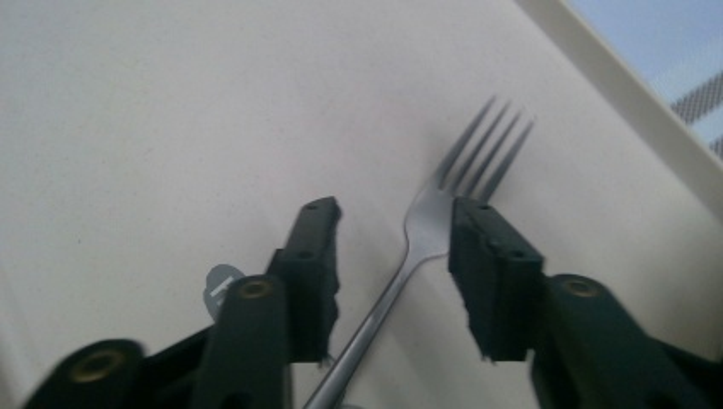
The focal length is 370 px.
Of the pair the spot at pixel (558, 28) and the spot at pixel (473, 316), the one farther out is the spot at pixel (558, 28).
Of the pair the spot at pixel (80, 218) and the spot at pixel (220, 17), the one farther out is the spot at pixel (220, 17).
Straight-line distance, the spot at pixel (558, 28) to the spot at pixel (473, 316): 14.3 cm.
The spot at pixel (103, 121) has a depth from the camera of 15.9 cm.
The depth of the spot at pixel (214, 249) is 14.5 cm.
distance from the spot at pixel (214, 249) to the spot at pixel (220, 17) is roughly 10.9 cm
